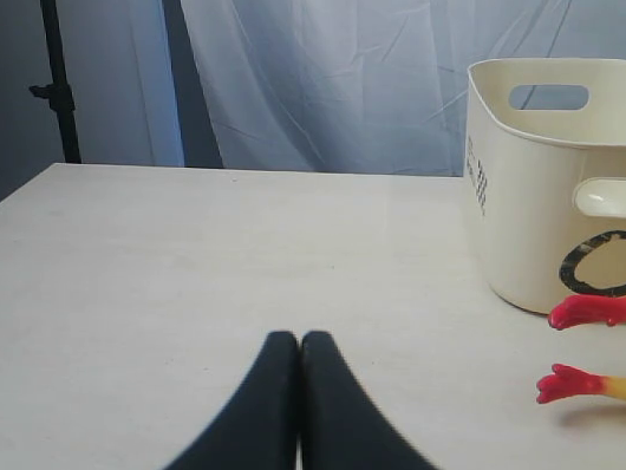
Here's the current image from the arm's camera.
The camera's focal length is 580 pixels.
From the viewpoint of this photo, the dark stand pole near column 54, row 67 is 77.2 cm away.
From where the picture was taken, pixel column 242, row 371 is about 40.4 cm away.
The nearer to the camera, of pixel column 569, row 12 and pixel column 162, row 113, is pixel column 569, row 12.
Between the dark stand pole near column 54, row 67 and pixel column 207, row 417, the distance is 59.7 cm.
The estimated depth of pixel column 207, row 417 from the camera is 36.8 cm.
Pixel column 558, row 165 lies at roughly 38.6 cm from the camera.
The camera sees pixel column 84, row 286 at a depth of 49.5 cm.
From where the picture was taken, pixel column 108, row 50 is about 106.2 cm away.
